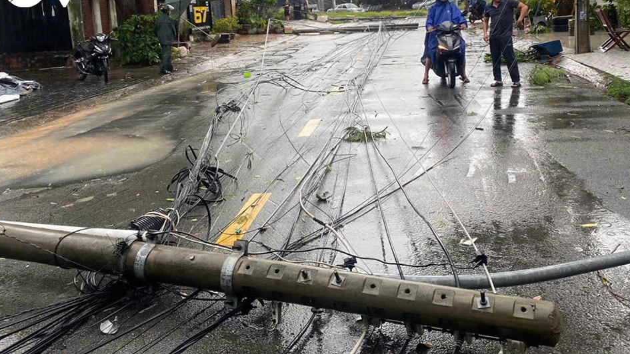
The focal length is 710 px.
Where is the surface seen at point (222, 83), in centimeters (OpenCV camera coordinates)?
(-222, -225, 1707)

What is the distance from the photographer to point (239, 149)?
906 centimetres

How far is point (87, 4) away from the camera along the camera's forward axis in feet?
83.5

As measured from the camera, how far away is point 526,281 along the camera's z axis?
3.85m

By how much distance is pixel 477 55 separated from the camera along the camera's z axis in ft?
67.3

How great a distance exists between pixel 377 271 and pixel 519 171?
3.07 meters

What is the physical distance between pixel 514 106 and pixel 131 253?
8278 mm

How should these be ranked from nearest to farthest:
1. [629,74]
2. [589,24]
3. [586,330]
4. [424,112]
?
[586,330], [424,112], [629,74], [589,24]

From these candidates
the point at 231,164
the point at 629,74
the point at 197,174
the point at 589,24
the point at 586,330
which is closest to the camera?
the point at 586,330

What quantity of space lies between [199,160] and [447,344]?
3.83 m

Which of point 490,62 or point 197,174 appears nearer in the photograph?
point 197,174

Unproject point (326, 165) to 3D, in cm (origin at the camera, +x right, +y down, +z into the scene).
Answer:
(12, -13, 774)

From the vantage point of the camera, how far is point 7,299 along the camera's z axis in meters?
4.72

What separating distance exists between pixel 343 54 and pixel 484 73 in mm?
7360

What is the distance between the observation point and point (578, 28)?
1701 centimetres

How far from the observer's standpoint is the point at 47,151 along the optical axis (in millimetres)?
9923

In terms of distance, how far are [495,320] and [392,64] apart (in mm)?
16070

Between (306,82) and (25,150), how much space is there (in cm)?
717

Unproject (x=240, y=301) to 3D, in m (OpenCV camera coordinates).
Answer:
(-0.41, 0.69, 3.97)

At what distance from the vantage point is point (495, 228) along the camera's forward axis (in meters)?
5.56

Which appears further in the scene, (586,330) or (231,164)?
(231,164)

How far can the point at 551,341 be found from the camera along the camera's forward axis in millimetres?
3256

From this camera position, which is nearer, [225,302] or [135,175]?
[225,302]
